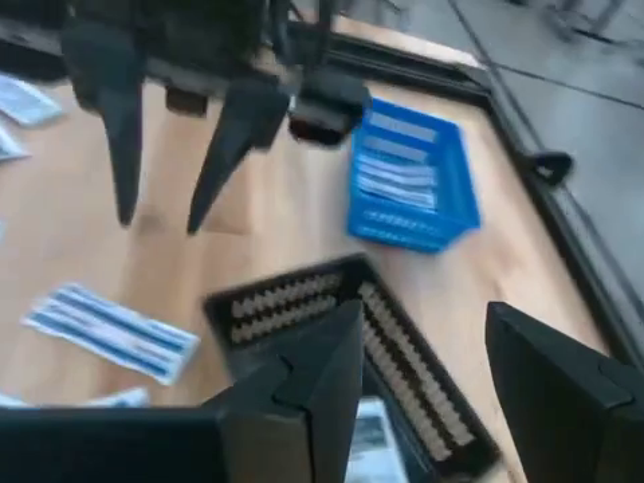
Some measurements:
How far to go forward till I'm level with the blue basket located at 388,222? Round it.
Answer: approximately 10 inches
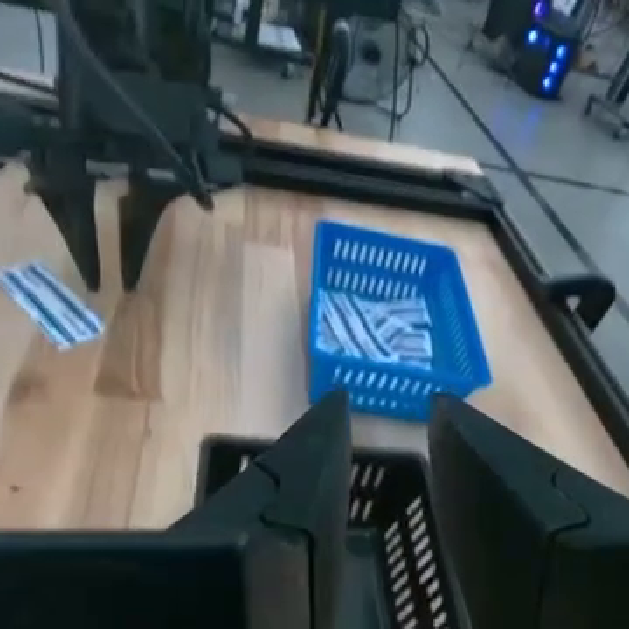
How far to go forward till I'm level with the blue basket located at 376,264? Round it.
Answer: approximately 14 inches
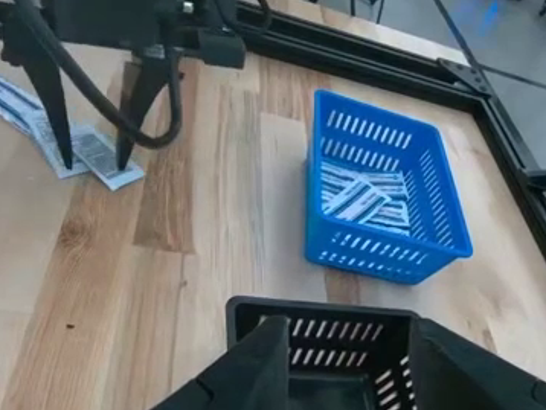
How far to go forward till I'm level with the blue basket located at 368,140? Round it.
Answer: approximately 14 inches
